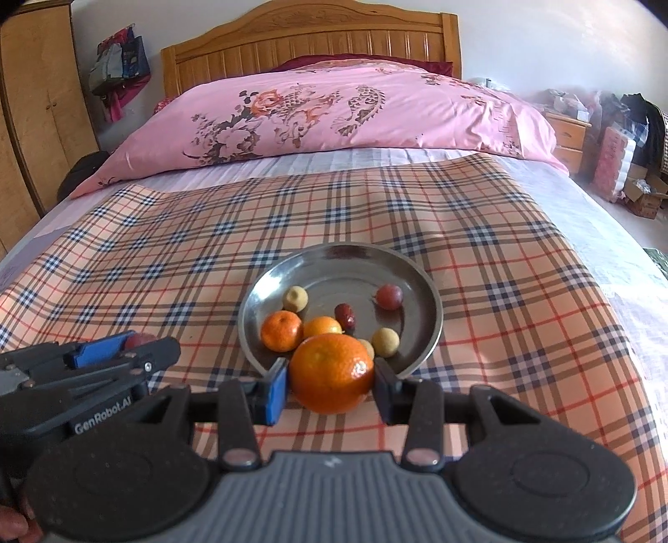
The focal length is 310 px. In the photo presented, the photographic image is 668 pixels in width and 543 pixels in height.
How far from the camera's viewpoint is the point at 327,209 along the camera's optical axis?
19.68 inches

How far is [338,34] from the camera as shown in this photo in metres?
1.411

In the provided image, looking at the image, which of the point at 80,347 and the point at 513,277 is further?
the point at 513,277

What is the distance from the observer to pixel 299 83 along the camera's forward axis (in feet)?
2.656

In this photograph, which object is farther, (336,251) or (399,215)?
(399,215)

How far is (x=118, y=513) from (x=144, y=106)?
8.592 ft

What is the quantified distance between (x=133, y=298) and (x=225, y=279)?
16.0cm

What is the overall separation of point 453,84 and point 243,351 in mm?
1253

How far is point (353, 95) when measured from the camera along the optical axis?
2.568 feet

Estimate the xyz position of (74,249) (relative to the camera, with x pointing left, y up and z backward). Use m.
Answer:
(0.558, 0.094, -0.493)

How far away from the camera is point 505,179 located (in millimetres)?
490

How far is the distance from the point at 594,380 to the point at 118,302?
0.610 metres

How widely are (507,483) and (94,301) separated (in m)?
0.568

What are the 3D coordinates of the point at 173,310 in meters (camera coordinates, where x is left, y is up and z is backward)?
(0.211, -0.023, -0.374)

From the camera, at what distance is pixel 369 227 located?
44.6cm

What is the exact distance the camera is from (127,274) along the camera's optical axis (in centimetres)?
45.7

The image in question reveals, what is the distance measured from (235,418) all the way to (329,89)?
0.967 meters

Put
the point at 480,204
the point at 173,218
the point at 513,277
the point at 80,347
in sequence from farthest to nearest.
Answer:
the point at 173,218 → the point at 480,204 → the point at 513,277 → the point at 80,347

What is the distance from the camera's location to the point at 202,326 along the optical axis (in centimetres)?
34.8

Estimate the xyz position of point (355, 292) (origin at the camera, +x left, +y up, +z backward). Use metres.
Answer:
(-0.025, 0.001, -0.367)

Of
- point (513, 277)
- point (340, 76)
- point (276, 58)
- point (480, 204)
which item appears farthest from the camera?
point (276, 58)

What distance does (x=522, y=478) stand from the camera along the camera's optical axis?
0.044 metres
